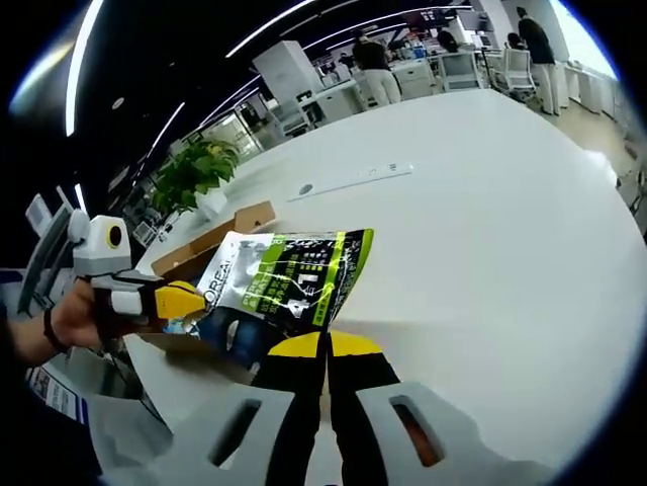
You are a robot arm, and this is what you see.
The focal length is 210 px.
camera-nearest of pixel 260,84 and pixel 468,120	pixel 468,120
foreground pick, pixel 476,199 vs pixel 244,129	pixel 476,199
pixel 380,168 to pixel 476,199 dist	21.6 cm
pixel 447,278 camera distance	20.2 cm
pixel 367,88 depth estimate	223.0 cm
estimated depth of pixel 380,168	41.3 cm
